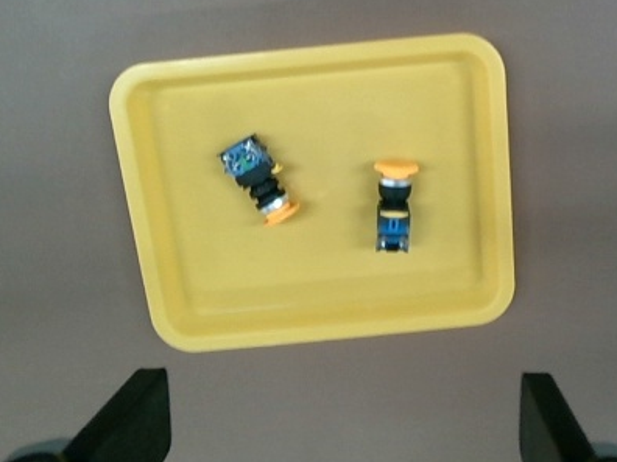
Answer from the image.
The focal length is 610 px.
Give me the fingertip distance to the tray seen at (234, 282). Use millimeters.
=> 433
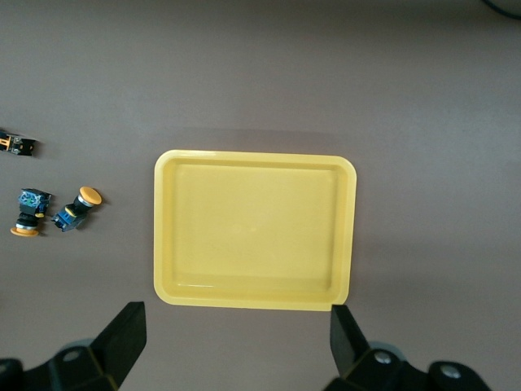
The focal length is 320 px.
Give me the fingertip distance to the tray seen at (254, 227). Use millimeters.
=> 390
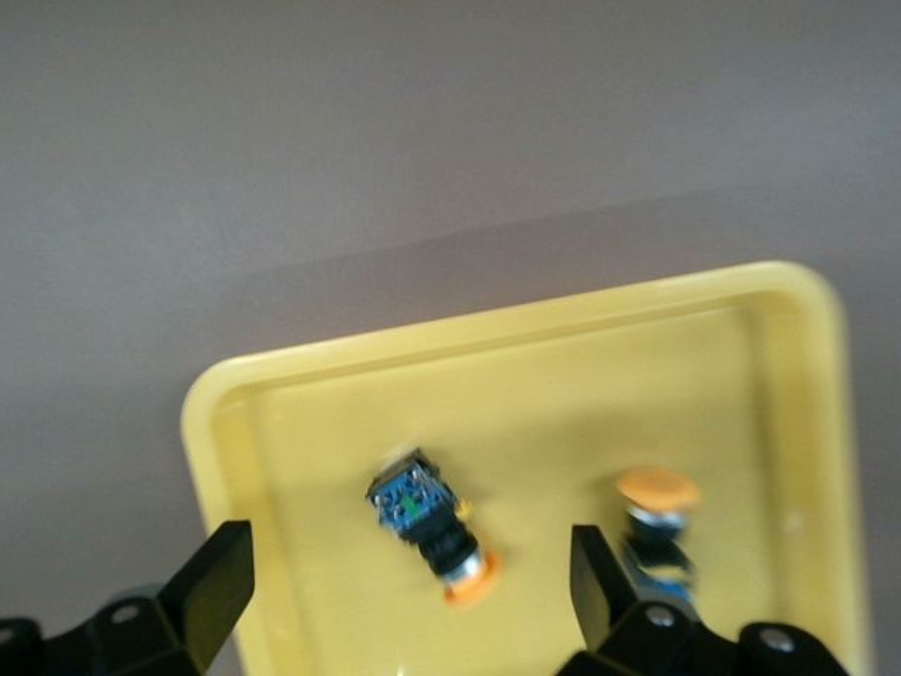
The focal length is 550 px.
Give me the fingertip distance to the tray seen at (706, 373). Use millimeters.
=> 207
